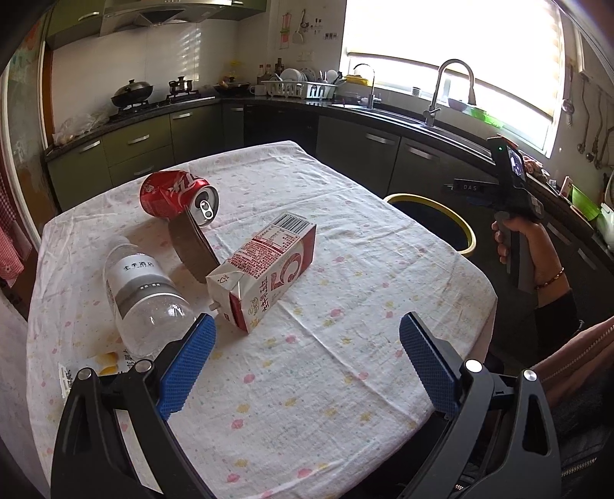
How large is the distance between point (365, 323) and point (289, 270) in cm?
8.7

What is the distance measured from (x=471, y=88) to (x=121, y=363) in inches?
52.96

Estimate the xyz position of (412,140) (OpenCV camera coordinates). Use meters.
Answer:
(0.399, -0.418, 0.736)

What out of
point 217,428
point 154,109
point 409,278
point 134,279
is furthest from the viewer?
point 154,109

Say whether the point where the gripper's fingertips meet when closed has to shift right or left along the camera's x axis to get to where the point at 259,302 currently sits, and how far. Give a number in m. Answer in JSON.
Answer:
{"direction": "left", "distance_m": 0.036}

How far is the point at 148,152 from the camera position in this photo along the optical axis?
1164 millimetres

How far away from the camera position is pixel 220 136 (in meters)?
1.50

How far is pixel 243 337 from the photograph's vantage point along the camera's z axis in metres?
0.19

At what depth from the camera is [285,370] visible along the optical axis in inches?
6.68

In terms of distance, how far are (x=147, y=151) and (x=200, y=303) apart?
1.47 metres

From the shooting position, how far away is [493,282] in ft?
2.39

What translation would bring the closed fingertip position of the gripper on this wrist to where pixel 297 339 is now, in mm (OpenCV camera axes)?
(-5, 38, 62)

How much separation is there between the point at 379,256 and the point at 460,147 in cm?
66.7

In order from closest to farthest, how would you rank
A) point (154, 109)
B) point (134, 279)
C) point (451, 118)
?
point (134, 279), point (451, 118), point (154, 109)

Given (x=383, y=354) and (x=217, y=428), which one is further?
(x=383, y=354)

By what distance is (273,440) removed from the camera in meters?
0.13

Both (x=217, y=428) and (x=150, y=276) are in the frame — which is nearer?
(x=217, y=428)

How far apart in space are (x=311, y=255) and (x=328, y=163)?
2.995 ft

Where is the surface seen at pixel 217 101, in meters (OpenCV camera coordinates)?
(-0.606, -1.063, 1.320)

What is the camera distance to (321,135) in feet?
3.29

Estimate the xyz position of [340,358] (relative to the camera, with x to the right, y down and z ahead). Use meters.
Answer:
(0.030, 0.087, 0.181)

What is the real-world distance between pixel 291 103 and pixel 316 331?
1.16 meters

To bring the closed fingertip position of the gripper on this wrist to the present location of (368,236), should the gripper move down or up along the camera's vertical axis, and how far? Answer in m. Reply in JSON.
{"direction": "up", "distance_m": 0.058}

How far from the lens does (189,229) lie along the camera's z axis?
7.44 inches

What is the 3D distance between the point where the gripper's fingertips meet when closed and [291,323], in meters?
0.08

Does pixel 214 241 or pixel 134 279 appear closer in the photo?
pixel 134 279

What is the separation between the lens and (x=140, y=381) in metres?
0.06
